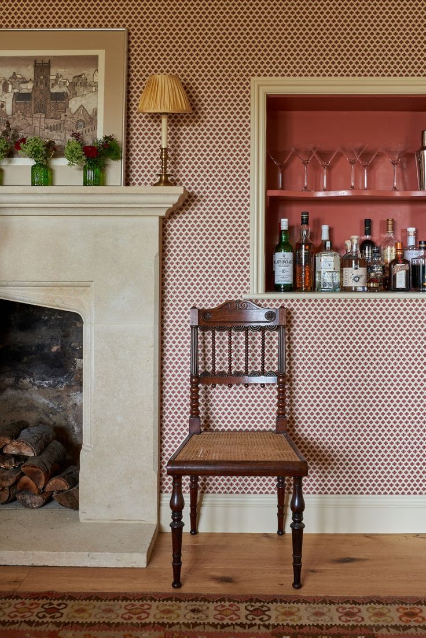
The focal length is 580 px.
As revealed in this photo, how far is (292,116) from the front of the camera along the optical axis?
2818 millimetres

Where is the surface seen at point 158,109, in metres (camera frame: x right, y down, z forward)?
(-0.23, -0.86, 2.38)

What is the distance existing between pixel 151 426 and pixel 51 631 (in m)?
0.91

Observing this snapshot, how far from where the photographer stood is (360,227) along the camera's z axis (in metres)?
2.81

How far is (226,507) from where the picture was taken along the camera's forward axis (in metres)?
2.57

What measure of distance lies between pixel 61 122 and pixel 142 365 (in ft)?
3.68

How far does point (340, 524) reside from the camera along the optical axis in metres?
2.57

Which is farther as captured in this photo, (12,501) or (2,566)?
(12,501)

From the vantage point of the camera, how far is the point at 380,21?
2.53 metres

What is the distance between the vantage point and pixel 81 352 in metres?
2.86

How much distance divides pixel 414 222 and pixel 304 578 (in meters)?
1.70

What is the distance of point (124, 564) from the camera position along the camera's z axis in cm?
219

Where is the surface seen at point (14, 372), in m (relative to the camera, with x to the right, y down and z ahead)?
(-0.99, 0.26, 2.86)

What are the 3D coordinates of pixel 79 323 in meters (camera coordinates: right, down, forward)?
(-0.66, 0.02, 2.85)

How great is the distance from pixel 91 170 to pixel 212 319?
0.82m

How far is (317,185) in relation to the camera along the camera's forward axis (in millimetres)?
2830

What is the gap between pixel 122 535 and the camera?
7.69 feet

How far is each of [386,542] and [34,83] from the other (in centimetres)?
251

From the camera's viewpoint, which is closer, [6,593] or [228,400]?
[6,593]

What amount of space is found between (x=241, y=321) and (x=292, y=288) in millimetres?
330

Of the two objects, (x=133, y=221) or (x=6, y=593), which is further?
(x=133, y=221)
